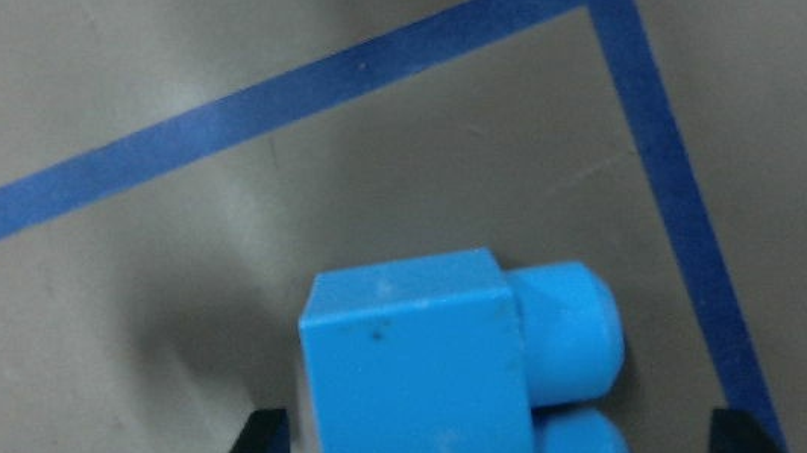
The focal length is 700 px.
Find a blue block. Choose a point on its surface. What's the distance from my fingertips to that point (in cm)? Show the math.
Where the fingertips would meet: at (504, 423), depth ≈ 16.0 cm
Blue block: at (434, 353), depth ≈ 12.2 cm
Ahead = object depth - fingertip depth = 12.2 - 16.0 = -3.8 cm
Right of the fingertips ≈ -1.5 cm
Down from the fingertips ≈ -2.6 cm
Distance = √(ahead² + right² + down²) = √((-3.8)² + (-1.5)² + (-2.6)²) = 4.8 cm
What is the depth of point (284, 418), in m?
0.141
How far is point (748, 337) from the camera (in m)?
0.160
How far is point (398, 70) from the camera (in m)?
0.146
